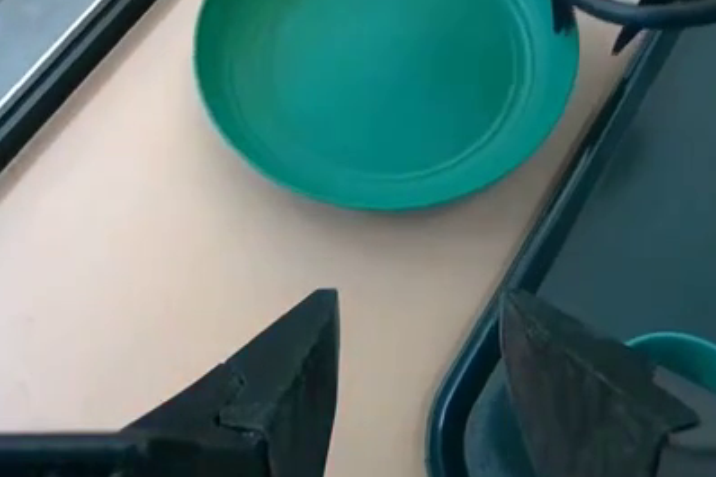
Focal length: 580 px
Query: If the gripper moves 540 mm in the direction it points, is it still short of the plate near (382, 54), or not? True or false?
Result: False
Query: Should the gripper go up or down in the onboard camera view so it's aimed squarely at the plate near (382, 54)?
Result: up
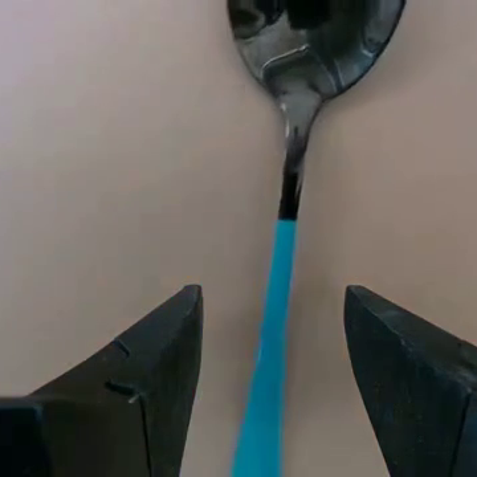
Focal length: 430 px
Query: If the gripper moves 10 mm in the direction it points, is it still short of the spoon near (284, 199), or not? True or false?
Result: True
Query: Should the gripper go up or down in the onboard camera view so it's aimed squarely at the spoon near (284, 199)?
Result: up
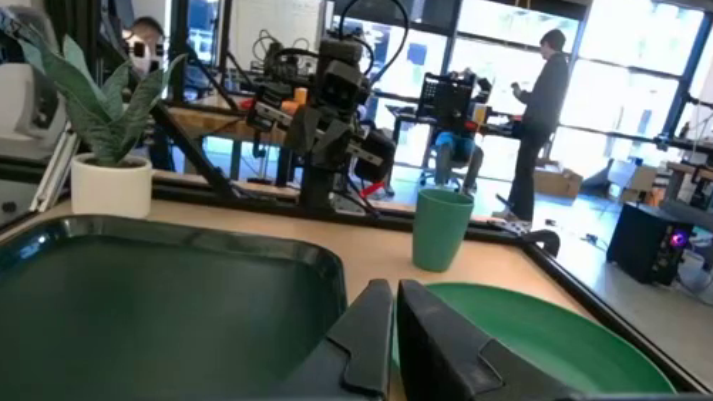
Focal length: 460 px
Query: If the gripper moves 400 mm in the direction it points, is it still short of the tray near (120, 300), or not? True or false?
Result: False
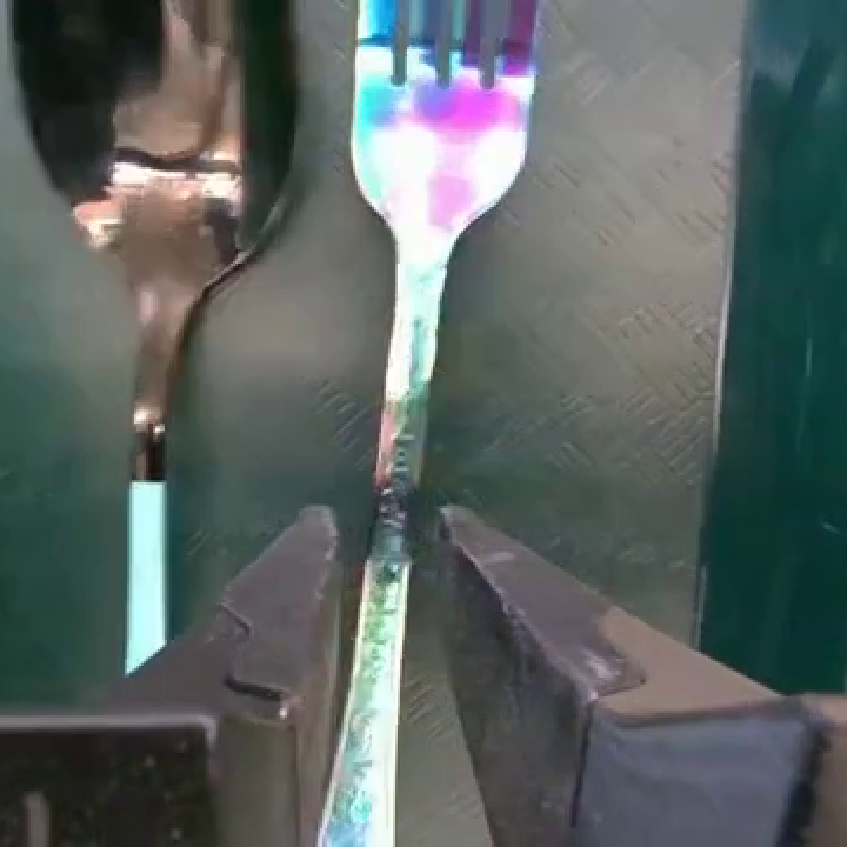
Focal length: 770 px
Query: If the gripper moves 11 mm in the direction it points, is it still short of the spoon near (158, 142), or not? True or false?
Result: True
